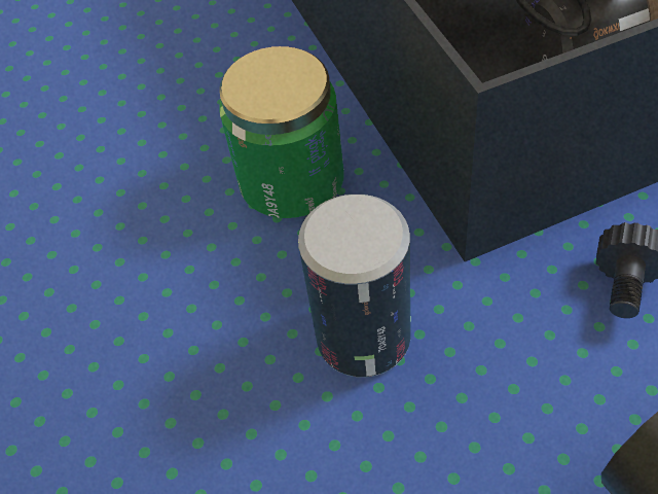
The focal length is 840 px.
What's the depth of the spot at column 516, row 269 in this frame? Use inches.
24.2
Not the pixel distance, the real one: how far is the spot at column 181, row 113 from the spot at column 516, row 269? Use inches.
12.8
how far away is the jar at column 282, row 131 from the camera in this shot
Use inches.
22.9
Which object lies further away from the lens, the bolt at column 631, row 263 or the can at column 358, row 283?
bolt
Between the spot at column 181, row 113 and the spot at column 152, row 421, what's closest to the camera?
spot at column 152, row 421
Tell me how far it is between the spot at column 386, row 145 and the can at column 358, row 283. Use inches.
9.7
Distance of the bolt at column 631, row 263 relative to the jar at column 282, row 131? Use inches.
10.1
How far away from the viewer does the spot at column 434, row 160 sit? Use inches.
23.6
